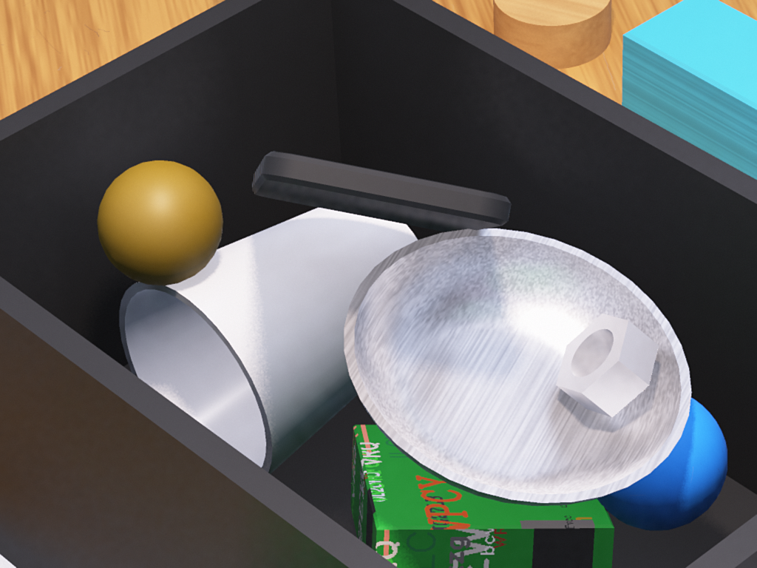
(1) Estimate the distance between the camera and the cup @ x=265, y=326. Answer in a sentence.
Solution: I'd say 0.887 m.
(2) Distance of the phone @ x=378, y=194 from the lens? Answer in a sentence.
Solution: That's 0.766 m.
(3) Which one's further back, the spot at pixel x=153, y=341 or the nut @ x=608, y=364? Answer in a sentence.
Solution: It's the spot at pixel x=153, y=341.
